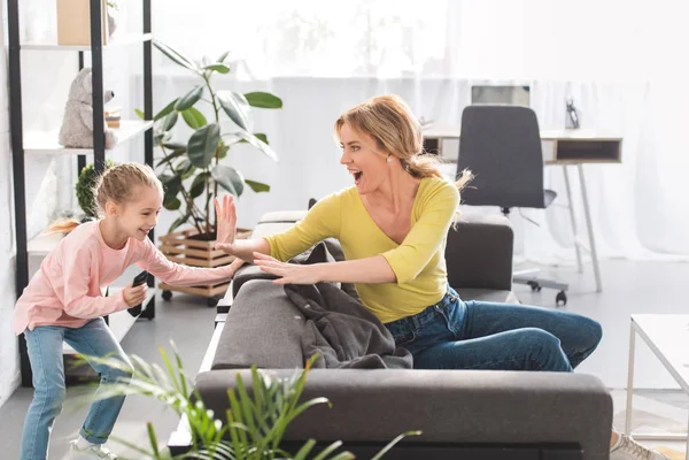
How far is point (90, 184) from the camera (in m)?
3.459
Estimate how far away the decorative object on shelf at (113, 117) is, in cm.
376.0
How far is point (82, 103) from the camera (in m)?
3.439
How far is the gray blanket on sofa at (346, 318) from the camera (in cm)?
231.1
